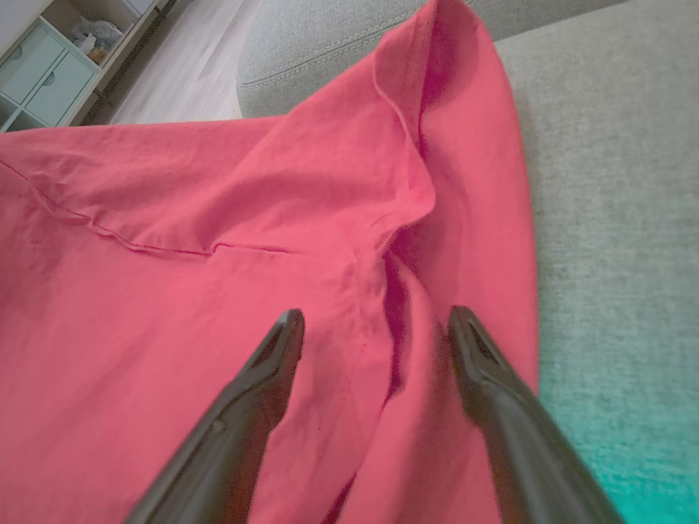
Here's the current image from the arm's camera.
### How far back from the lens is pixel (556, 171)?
About 0.109 meters

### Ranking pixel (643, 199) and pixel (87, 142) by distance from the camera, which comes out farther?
Pixel (87, 142)

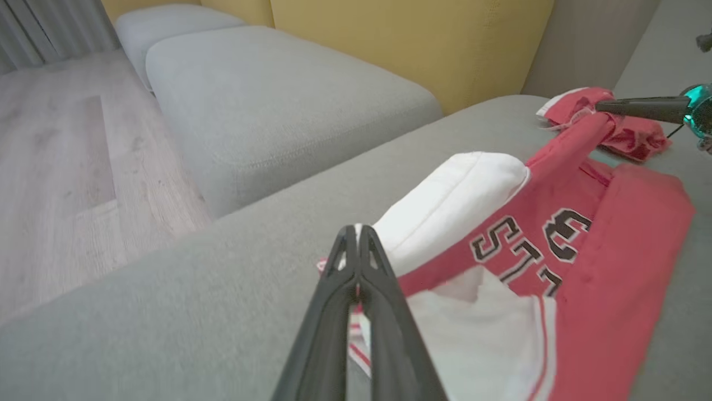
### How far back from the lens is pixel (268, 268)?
About 0.248 meters

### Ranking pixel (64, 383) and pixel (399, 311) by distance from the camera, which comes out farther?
Pixel (64, 383)

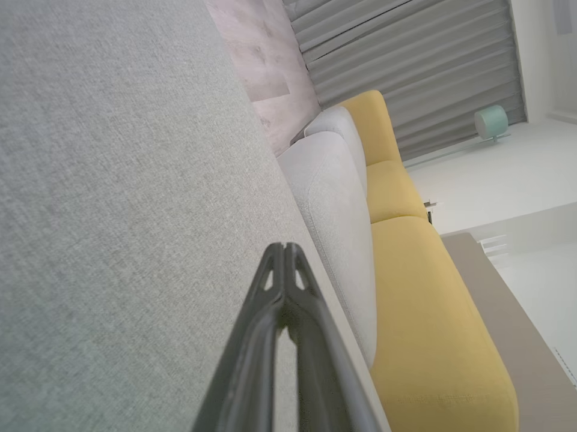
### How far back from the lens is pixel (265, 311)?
About 0.071 meters

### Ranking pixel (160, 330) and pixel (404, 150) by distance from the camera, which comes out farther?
Pixel (404, 150)

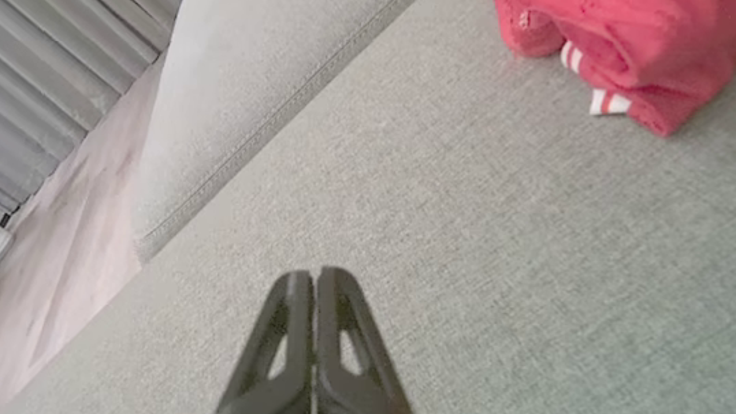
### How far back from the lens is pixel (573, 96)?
About 0.235 meters

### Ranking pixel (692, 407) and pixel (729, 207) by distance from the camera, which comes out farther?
Pixel (729, 207)

